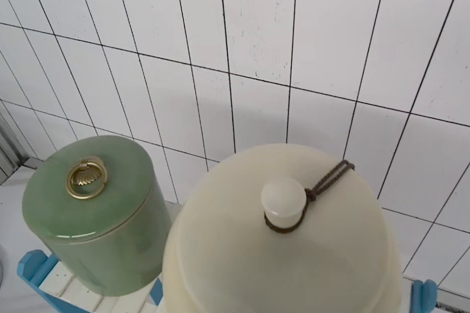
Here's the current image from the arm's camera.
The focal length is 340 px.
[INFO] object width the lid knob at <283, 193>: 19 mm
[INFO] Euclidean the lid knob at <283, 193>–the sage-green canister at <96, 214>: 121 mm
